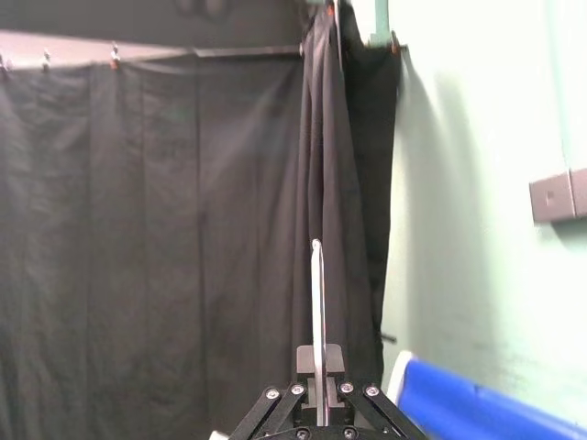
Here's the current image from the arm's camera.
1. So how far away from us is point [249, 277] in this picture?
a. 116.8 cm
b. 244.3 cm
a. 116.8 cm
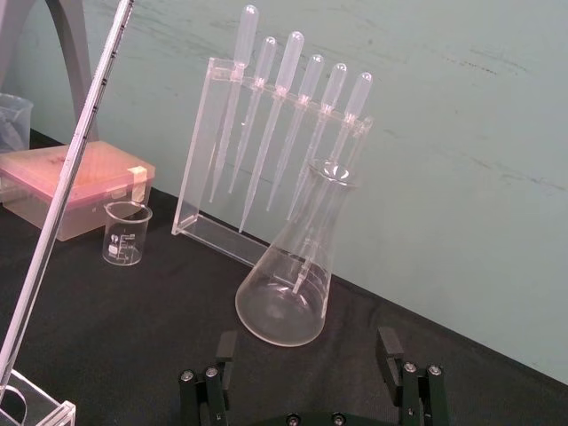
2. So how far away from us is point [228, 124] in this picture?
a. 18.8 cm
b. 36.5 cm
b. 36.5 cm
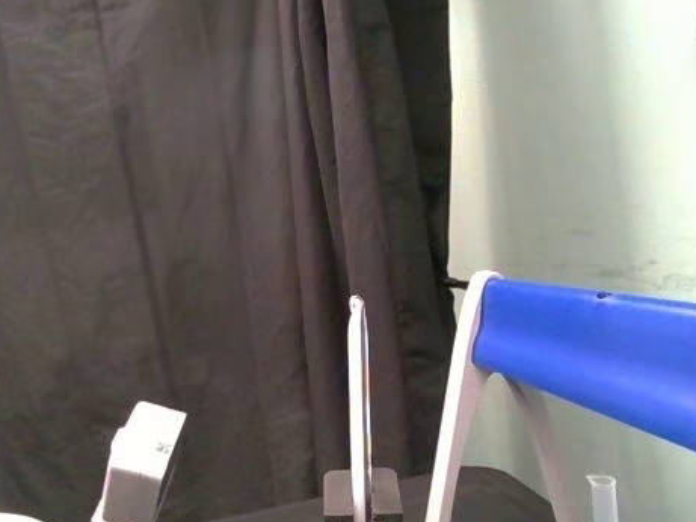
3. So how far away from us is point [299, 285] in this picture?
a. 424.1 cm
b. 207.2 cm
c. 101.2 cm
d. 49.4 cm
c. 101.2 cm
